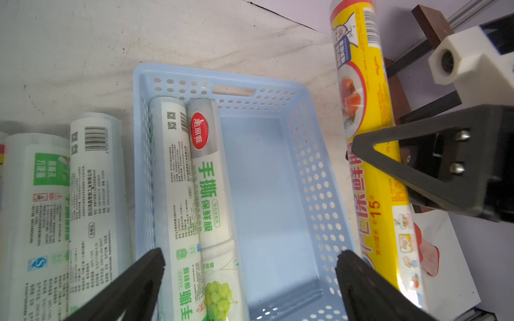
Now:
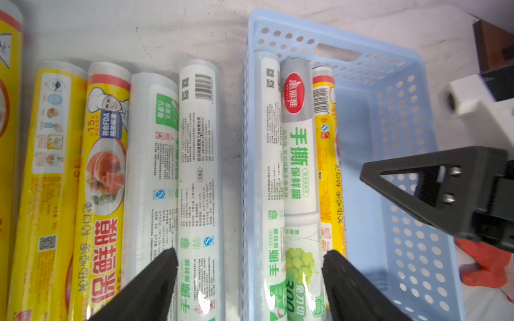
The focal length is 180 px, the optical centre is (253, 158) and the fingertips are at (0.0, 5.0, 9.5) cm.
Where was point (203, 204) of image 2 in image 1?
[96, 261]
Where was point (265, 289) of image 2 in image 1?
out of view
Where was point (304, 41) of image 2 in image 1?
[199, 85]
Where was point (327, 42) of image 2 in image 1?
[220, 84]
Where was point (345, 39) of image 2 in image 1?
[235, 80]
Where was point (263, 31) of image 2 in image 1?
[155, 80]
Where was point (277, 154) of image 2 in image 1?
[184, 191]
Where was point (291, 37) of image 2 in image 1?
[186, 83]
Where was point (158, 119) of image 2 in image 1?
[37, 180]
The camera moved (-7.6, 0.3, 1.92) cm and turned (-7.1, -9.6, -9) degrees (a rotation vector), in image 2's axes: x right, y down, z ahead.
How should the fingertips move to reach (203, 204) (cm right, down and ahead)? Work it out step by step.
In image 1: (96, 261)
Lens distortion: small
Corrected for the turn = (96, 261) rotated by (7.1, 9.6, 9) degrees = (139, 204)
Parallax in x = 139 − 203 = -64 px
Pixels from centre = 139 − 253 = -114 px
Depth = (focal length × move right − pixels from centre × move ahead) ÷ parallax = (180 × (-7.6) − (-114) × 1.92) ÷ (-64) = (-1368 − (-218.88)) ÷ (-64) = -1149.12 ÷ (-64) = 18.0 cm
Right of the camera ≈ -5.0 cm
Down from the camera ≈ 4.3 cm
From the fingertips = (right, down, depth) − fingertips = (-5.0, 4.3, 18.0) − (0.0, 5.0, 9.5) = (-5.0, -0.7, 8.5) cm
Between the fingers? no
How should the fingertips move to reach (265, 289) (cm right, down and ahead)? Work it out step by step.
In image 1: out of view, so can't triangulate
Estimated depth ≈ 17.9 cm
Right of the camera ≈ 1.2 cm
Down from the camera ≈ 12.2 cm
From the fingertips = (right, down, depth) − fingertips = (1.2, 12.2, 17.9) − (0.0, 5.0, 9.5) = (1.2, 7.2, 8.4) cm
Between the fingers? no
